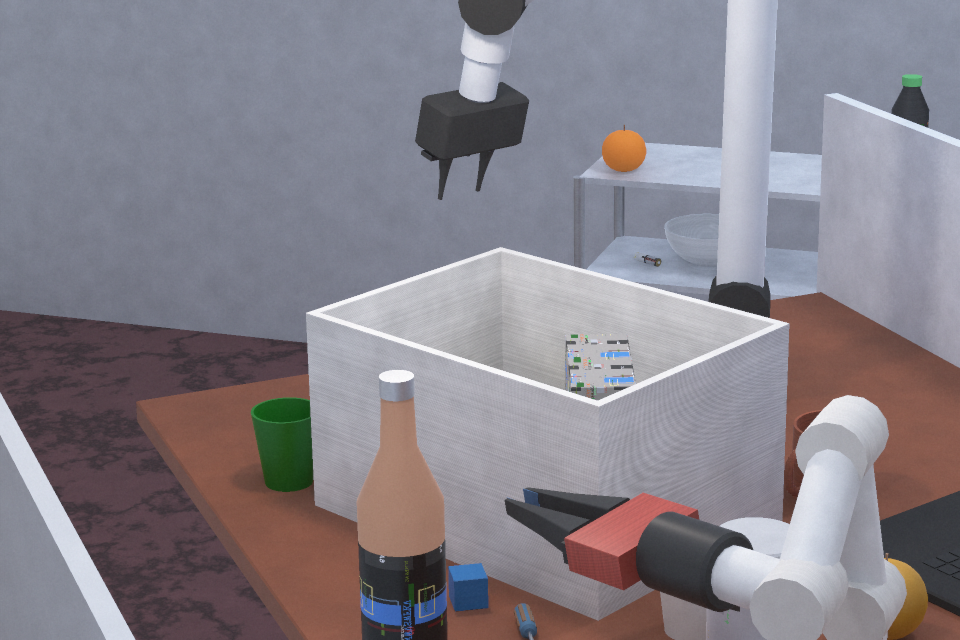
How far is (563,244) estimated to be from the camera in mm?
4726

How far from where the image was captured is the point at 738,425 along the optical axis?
2069mm

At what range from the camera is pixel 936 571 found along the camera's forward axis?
2025 millimetres

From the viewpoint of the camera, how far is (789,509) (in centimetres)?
219.5

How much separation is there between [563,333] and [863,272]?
24.46 inches

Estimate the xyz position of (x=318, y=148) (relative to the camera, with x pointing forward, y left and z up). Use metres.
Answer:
(4.855, 0.380, 0.404)

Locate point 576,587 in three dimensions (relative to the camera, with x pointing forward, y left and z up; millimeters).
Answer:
(1975, -92, -256)

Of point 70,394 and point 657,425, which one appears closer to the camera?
point 657,425

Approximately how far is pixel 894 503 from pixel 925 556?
154mm

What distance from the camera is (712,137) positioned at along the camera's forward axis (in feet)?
14.851

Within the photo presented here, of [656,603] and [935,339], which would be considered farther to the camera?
[935,339]

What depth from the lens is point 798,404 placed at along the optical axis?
247.7 centimetres

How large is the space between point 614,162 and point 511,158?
4.730ft

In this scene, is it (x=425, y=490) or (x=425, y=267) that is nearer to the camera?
(x=425, y=490)

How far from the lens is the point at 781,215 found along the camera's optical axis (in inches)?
178.42

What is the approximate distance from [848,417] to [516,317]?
2.571 feet

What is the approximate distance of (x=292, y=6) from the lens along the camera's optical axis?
4759mm
